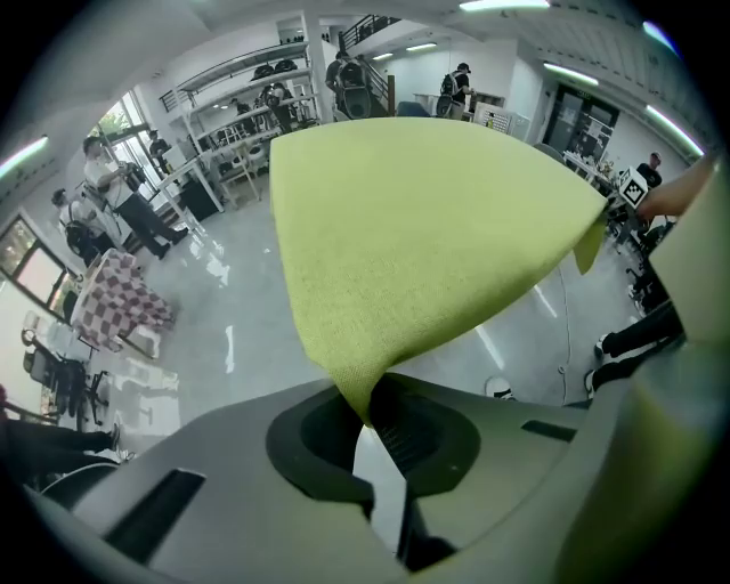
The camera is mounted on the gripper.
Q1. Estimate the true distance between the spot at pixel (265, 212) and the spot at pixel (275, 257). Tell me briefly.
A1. Around 0.89 m.

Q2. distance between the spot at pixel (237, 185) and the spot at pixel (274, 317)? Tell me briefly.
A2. Around 3.17 m, point to point.

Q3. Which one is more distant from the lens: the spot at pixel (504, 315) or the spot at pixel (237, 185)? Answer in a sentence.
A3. The spot at pixel (237, 185) is further away.

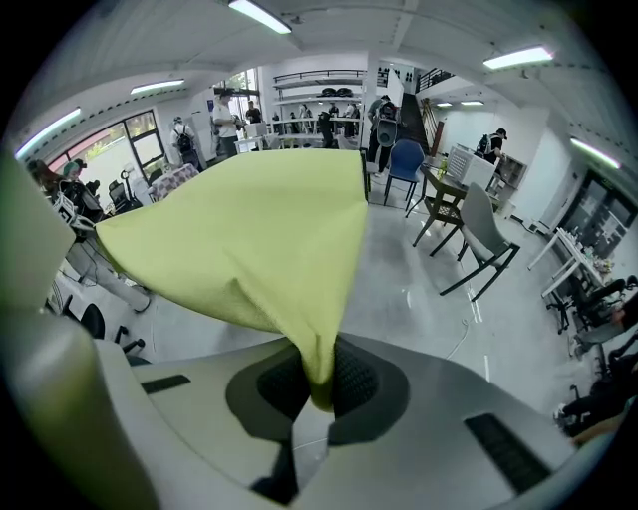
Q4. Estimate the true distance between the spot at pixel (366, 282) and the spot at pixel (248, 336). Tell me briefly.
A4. Around 1.02 m.

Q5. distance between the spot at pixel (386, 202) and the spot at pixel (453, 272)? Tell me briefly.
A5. Around 1.41 m, point to point.

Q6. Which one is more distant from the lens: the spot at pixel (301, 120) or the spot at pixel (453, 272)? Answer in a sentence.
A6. The spot at pixel (301, 120) is further away.

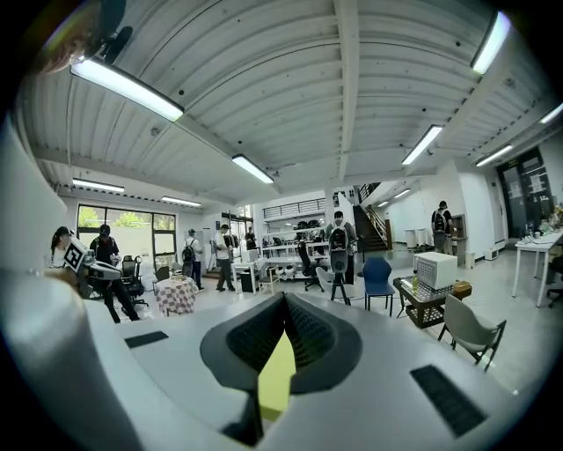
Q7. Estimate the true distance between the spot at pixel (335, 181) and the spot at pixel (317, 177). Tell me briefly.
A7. Around 0.65 m.

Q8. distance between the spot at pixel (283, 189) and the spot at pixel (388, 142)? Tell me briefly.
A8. Around 3.50 m, point to point.

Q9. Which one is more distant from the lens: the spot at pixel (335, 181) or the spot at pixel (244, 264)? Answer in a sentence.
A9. The spot at pixel (335, 181) is further away.

